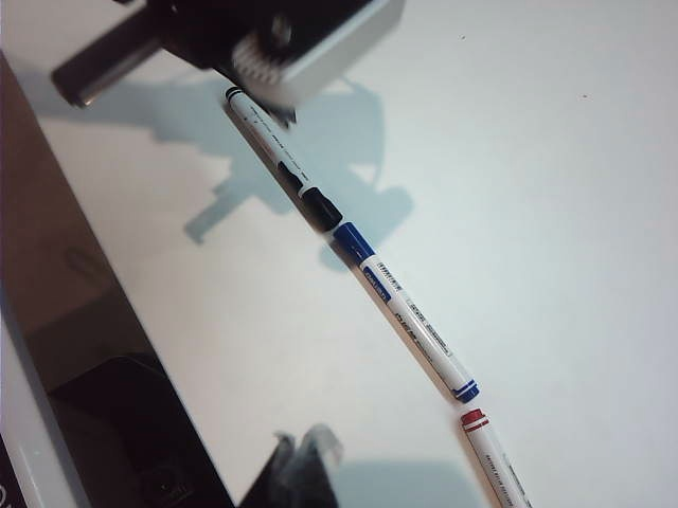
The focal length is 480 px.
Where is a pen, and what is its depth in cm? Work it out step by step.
Location: (328, 219)
Endpoints: (229, 89), (470, 399)
Span in pixels = sqrt((470 - 229)**2 + (399 - 89)**2) = 393 px
True span ~ 29.8 cm
Distance from the camera = focal length * true span / span in pixels = 480 * 29.8 / 393 = 36.4 cm
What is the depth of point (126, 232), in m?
0.35
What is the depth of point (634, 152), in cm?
39.3
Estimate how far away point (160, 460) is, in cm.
85.3
